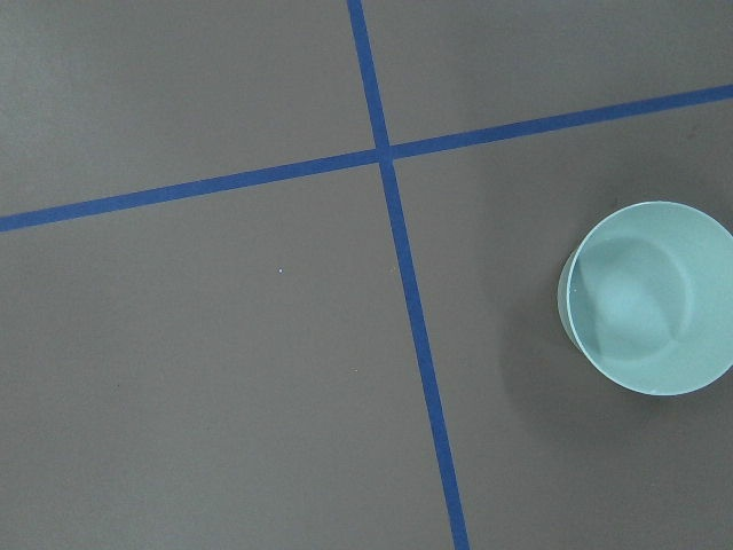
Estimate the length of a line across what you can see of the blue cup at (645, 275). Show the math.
Physical size ~ 12.6 cm
Edges: (645, 203), (645, 393)
Apparent size = 393 - 203 = 190 px
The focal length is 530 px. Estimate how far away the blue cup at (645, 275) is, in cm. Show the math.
Distance from the camera = focal length * physical size / apparent size = 530 * 12.6 / 190 = 35.1 cm
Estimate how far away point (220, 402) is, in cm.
36.9
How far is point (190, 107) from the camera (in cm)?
37.4
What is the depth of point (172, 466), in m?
0.367
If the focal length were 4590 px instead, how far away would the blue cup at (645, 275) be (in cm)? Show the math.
Distance from the camera = focal length * physical size / apparent size = 4590 * 12.6 / 190 = 304.4 cm
